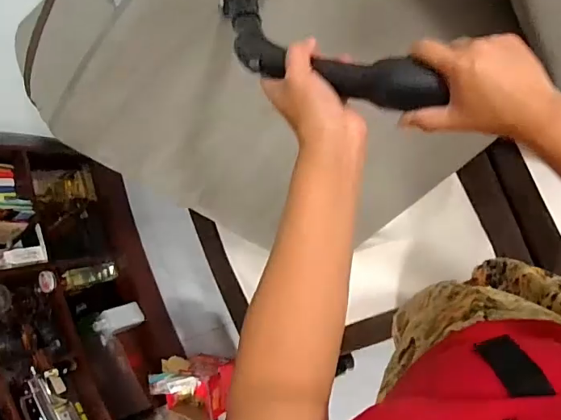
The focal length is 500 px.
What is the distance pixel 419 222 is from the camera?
1.104m

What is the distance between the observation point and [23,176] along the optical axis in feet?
4.789

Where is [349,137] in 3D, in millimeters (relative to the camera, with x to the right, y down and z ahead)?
(58, -61, 415)

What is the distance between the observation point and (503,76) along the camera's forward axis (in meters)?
0.358

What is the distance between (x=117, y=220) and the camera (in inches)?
72.63

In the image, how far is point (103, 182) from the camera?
1.857 m

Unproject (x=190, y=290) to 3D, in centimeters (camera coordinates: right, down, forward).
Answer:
(-31.2, 26.7, 165.4)

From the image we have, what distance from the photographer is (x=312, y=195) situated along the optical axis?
1.332 feet

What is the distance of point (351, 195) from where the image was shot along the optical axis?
42.2 cm

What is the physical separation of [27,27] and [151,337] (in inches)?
44.88

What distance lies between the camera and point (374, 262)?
3.728 ft

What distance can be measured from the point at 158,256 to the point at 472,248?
3.744ft

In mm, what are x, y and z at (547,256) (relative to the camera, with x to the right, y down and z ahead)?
(586, 110, 982)

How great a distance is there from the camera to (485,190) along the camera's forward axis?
105.1 cm
